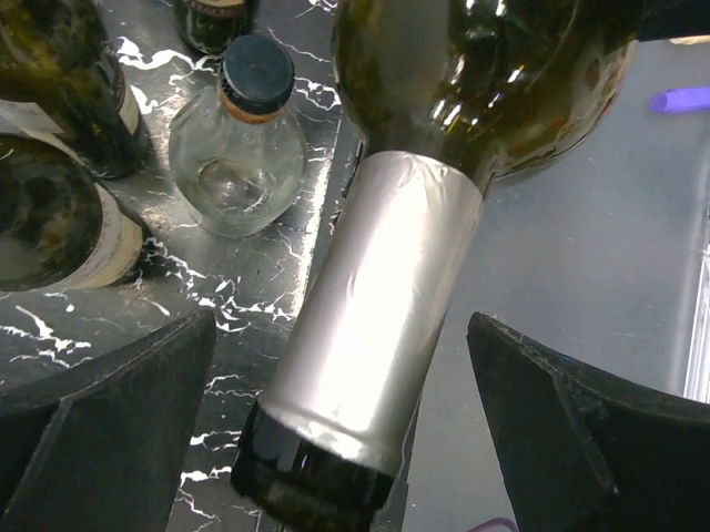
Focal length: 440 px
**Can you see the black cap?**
yes

